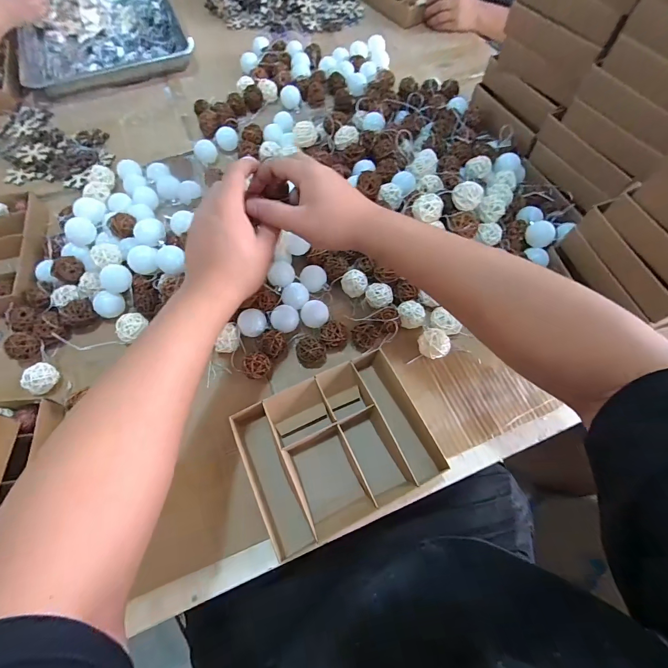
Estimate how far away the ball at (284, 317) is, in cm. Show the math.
Edges: (269, 319), (299, 319)
Actual size ≈ 4.3 cm
Size in pixels = 299 - 269 = 30 px
Focal length ≈ 350 px
Distance from the camera = focal length * actual size / size in pixels = 350 * 4.3 / 30 = 50.2 cm
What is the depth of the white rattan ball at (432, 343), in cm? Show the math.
Edges: (417, 343), (451, 343)
Actual size ≈ 4.6 cm
Size in pixels = 451 - 417 = 34 px
Distance from the camera = focal length * actual size / size in pixels = 350 * 4.6 / 34 = 47.4 cm
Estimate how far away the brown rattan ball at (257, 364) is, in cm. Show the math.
Edges: (242, 365), (272, 365)
Actual size ≈ 4.1 cm
Size in pixels = 272 - 242 = 30 px
Distance from the camera = focal length * actual size / size in pixels = 350 * 4.1 / 30 = 47.8 cm
